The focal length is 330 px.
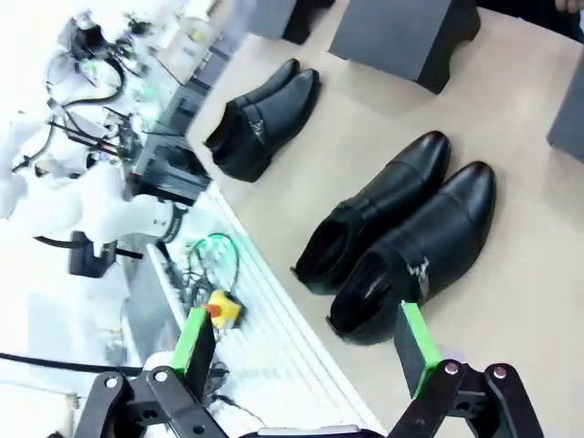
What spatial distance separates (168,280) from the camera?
105.7cm

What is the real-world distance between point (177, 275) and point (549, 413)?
1.04m

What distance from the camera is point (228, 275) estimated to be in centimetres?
89.8

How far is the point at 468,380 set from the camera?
10.1cm

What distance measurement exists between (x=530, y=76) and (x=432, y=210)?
254mm

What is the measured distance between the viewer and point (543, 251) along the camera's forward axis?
296mm

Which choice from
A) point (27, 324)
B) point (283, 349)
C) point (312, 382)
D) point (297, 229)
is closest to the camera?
point (297, 229)

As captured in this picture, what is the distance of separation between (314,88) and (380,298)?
0.43 metres

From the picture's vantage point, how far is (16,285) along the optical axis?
1974mm

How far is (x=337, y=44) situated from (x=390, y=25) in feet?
0.39

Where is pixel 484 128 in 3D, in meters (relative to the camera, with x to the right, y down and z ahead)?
(0.256, -0.130, 0.379)

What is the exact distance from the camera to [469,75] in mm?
406

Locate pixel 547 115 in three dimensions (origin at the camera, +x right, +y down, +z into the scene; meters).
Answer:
(0.325, -0.140, 0.316)

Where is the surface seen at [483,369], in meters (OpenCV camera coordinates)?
(0.219, 0.165, 0.311)

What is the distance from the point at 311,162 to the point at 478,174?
311 millimetres

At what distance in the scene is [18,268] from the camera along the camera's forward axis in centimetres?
207.5

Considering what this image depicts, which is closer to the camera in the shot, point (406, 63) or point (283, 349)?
point (406, 63)

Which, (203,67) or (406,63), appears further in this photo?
(203,67)

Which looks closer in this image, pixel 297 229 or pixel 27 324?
pixel 297 229

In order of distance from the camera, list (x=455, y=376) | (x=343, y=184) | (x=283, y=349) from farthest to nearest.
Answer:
(x=283, y=349) > (x=343, y=184) > (x=455, y=376)

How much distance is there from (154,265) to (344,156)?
863 mm

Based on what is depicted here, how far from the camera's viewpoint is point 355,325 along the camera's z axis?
1.165 feet

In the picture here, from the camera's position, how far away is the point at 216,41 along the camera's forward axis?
1.45m
